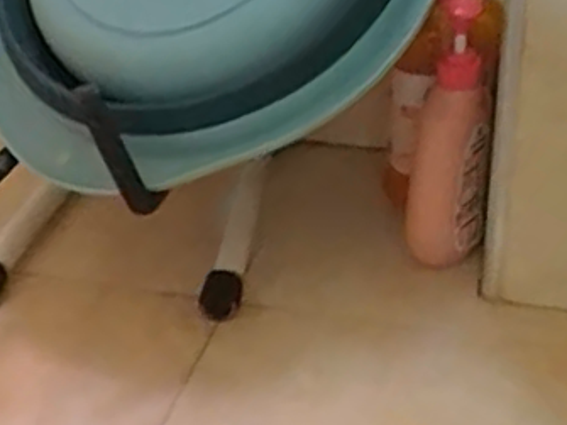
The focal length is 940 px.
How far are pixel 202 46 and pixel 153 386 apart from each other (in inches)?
10.20

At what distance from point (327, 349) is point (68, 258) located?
253 millimetres

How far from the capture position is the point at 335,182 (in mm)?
964

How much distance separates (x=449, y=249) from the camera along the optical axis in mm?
794

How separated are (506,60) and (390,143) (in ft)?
0.77

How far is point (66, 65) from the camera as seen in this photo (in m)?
0.72

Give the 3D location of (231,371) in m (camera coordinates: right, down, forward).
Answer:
(-0.039, 0.120, 0.717)

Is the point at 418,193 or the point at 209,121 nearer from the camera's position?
the point at 209,121

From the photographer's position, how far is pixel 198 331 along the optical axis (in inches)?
29.56

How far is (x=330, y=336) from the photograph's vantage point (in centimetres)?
74.1

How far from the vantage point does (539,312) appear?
2.461ft

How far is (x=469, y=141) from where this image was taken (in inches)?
29.37

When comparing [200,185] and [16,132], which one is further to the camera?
[200,185]

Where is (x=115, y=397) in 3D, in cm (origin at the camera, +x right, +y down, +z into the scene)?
(-12.3, 13.6, 70.4)

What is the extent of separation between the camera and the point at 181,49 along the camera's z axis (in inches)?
28.60

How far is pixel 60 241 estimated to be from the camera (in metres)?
0.84

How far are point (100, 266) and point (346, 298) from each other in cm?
21.2

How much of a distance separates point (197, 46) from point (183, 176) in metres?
0.11

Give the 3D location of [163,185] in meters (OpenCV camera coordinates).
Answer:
(-0.084, -0.019, 0.674)

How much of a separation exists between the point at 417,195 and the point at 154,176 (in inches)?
10.13
